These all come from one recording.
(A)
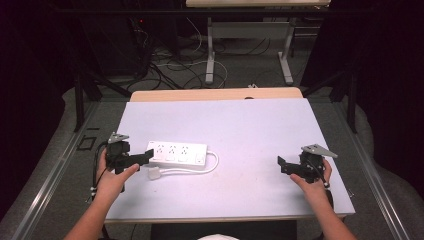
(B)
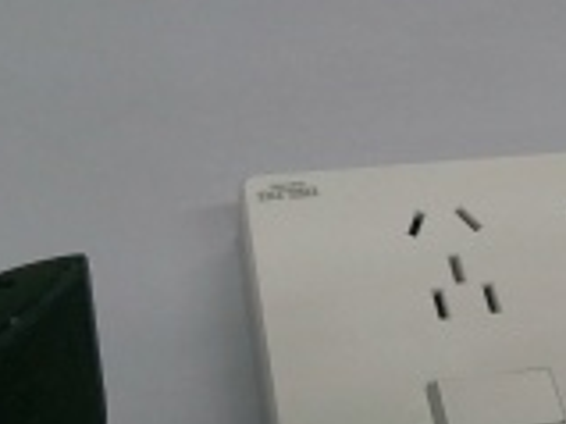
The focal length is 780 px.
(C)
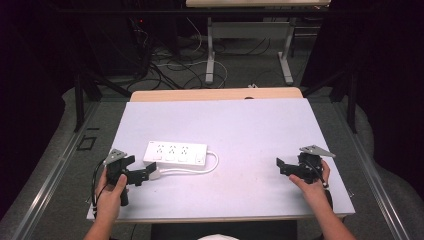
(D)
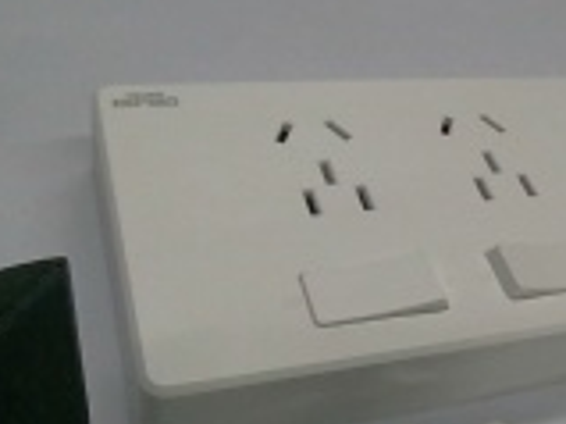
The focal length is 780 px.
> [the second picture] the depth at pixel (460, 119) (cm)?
24.8 centimeters.
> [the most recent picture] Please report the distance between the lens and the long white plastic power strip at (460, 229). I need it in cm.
17.5 centimeters.
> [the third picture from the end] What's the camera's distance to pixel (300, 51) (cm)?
26.3 centimeters.
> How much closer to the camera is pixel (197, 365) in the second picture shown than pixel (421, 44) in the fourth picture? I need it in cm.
7.6 centimeters.
